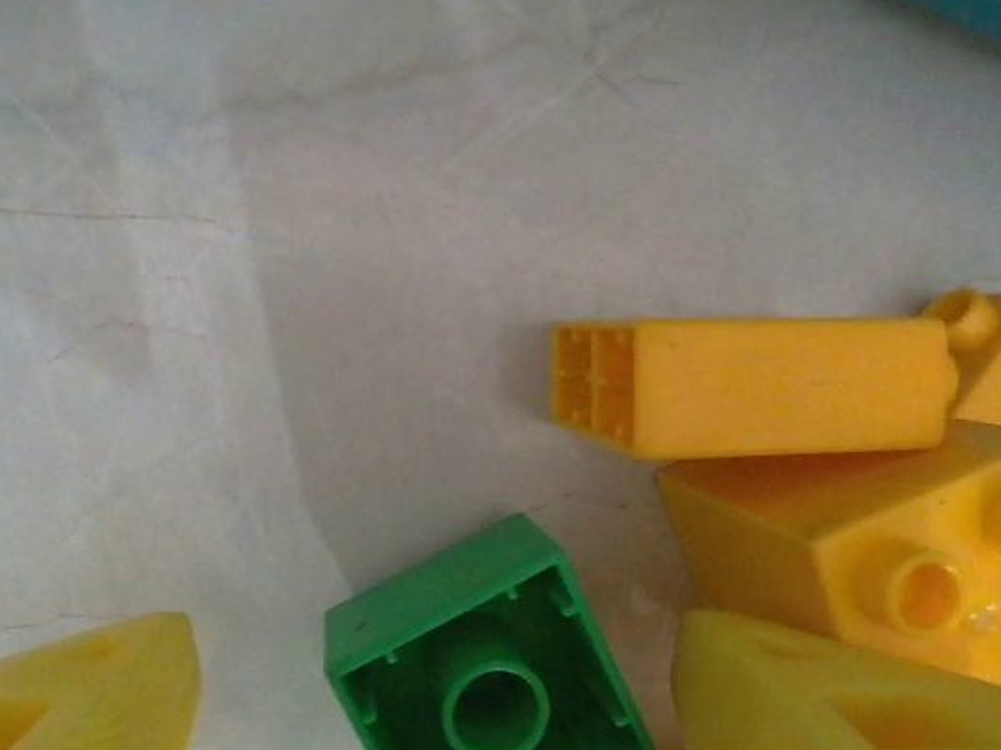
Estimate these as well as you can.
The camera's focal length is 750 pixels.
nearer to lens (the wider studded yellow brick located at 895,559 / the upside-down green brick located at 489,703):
wider studded yellow brick
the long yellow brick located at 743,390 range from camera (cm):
8.2
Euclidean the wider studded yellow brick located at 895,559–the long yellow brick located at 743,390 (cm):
2.3
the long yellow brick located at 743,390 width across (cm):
1.5
